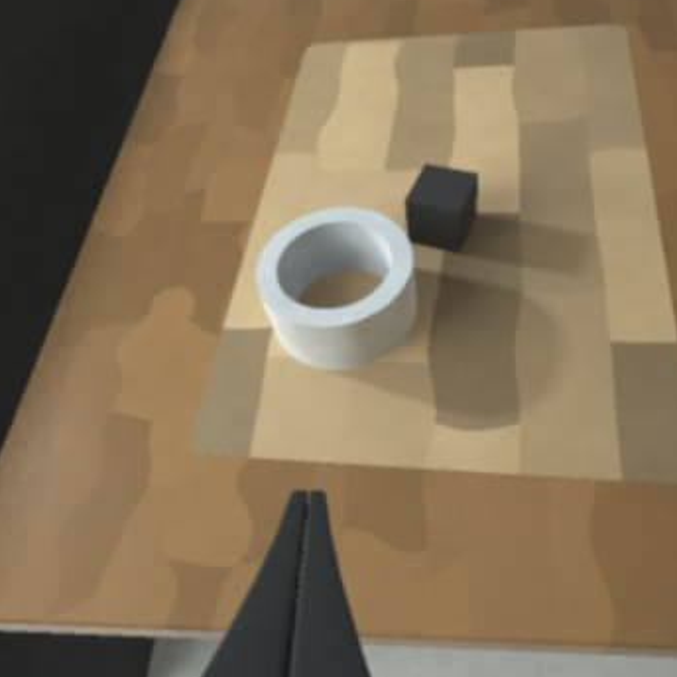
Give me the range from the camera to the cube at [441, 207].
0.423 metres

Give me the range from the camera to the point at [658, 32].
0.569 metres

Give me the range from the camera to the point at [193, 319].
0.454 metres

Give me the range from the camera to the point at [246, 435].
0.387 metres

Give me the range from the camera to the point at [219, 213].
0.520 metres

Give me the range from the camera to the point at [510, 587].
0.306 metres

